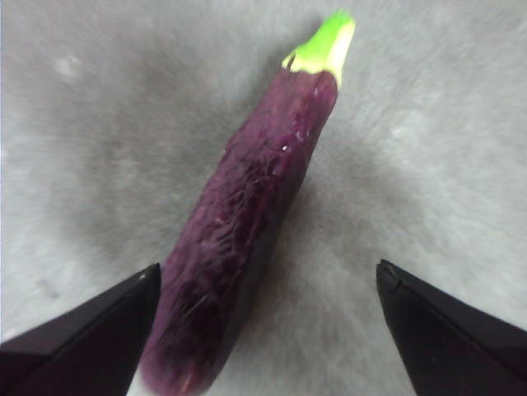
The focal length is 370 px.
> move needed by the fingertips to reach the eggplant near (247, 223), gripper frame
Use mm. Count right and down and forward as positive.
[-9, -8, 25]
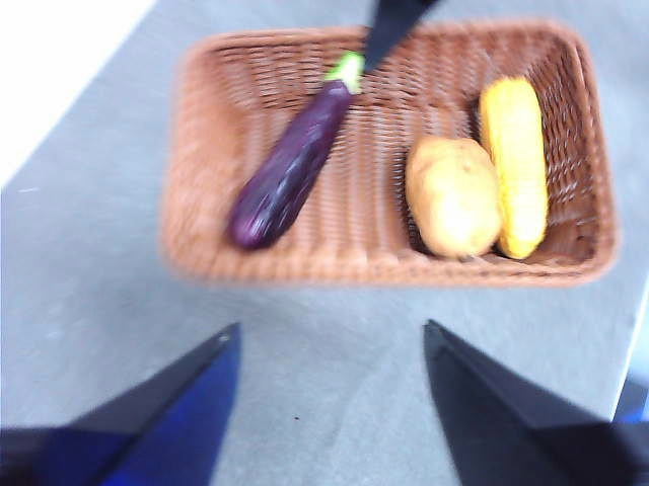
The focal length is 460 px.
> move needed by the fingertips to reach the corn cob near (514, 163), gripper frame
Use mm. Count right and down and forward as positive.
[135, -8, 228]
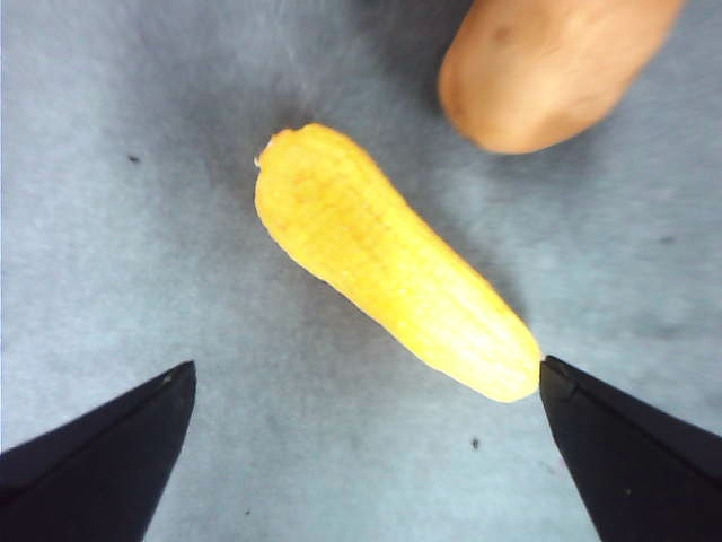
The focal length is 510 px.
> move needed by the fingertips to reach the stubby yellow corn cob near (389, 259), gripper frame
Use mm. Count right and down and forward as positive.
[7, -16, 46]
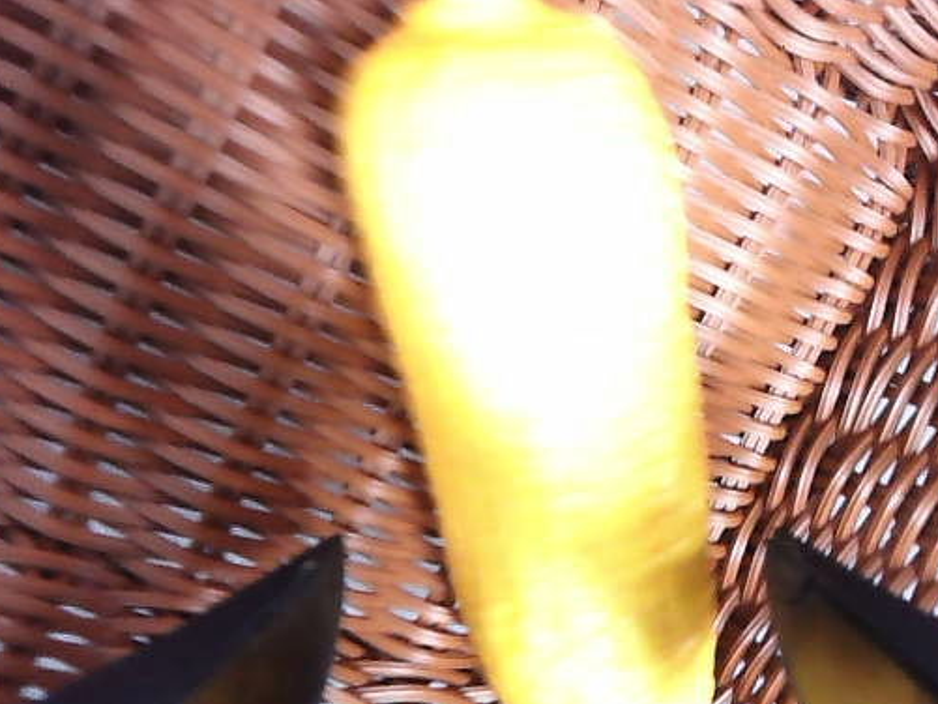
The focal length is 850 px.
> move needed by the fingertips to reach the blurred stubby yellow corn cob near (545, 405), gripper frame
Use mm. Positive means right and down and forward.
[-2, -23, 8]
